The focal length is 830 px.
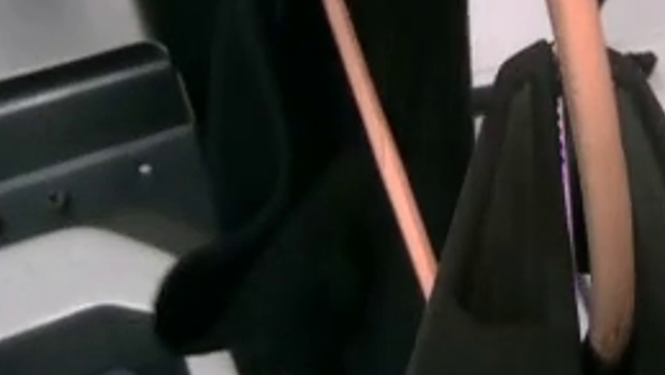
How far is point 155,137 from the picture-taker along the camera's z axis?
37.5 centimetres

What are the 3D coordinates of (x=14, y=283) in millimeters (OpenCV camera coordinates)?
(-115, 34, 342)

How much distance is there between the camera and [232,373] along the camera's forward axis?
0.329 m

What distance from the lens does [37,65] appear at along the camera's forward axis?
0.357m

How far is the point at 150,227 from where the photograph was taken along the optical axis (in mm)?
358

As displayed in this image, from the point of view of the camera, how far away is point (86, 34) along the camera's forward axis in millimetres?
362

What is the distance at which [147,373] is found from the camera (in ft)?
1.111

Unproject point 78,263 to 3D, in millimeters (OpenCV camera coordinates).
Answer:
(-94, 27, 344)

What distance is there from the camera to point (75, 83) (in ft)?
1.191

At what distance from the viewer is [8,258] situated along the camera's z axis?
0.346 m

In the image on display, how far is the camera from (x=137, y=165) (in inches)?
14.69
